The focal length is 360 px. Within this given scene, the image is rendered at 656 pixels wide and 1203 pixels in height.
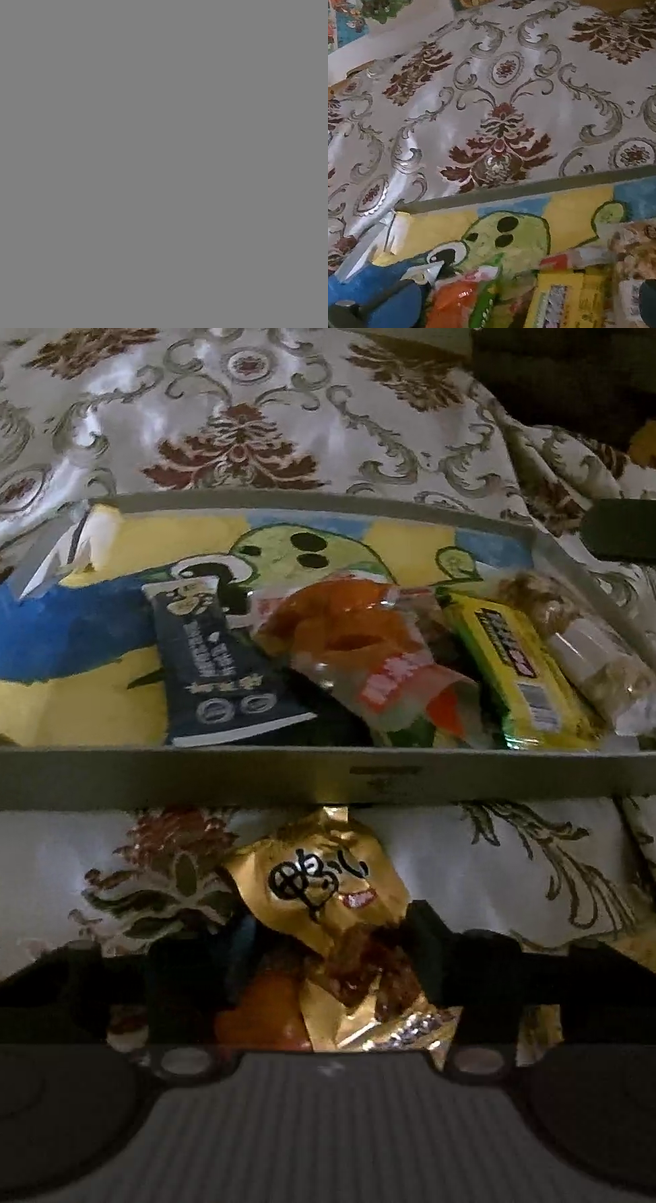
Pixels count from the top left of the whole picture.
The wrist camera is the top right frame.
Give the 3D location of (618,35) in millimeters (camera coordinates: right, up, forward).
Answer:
(208, 222, 560)

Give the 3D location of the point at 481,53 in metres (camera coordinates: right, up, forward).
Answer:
(-0.022, 0.208, 0.659)

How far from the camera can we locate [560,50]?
1.949 ft

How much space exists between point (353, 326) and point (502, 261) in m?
0.268

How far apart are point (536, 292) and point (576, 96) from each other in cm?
36.2

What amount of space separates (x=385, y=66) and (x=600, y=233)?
34.67 inches

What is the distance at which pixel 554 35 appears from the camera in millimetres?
620

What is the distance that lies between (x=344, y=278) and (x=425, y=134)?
11.18 inches

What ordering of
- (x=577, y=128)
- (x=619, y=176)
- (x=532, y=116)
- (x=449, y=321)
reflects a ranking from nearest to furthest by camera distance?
(x=449, y=321), (x=619, y=176), (x=577, y=128), (x=532, y=116)

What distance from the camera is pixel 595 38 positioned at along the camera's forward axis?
1.880ft

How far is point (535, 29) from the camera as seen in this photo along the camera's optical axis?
25.53 inches

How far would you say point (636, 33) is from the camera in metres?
0.557

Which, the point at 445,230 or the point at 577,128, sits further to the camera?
the point at 577,128

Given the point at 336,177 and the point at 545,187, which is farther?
the point at 336,177

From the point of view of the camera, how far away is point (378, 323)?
95 millimetres

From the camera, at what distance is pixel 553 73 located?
573mm

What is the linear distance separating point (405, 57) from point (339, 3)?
0.581 metres

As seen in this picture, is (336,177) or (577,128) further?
(336,177)

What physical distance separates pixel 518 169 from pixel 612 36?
287 mm

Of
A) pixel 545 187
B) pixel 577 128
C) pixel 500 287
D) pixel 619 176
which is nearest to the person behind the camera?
pixel 500 287

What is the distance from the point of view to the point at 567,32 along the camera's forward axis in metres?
0.610

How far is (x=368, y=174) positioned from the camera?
0.578m

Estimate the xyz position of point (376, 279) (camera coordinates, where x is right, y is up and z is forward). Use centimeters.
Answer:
(-13.4, -12.8, 38.2)
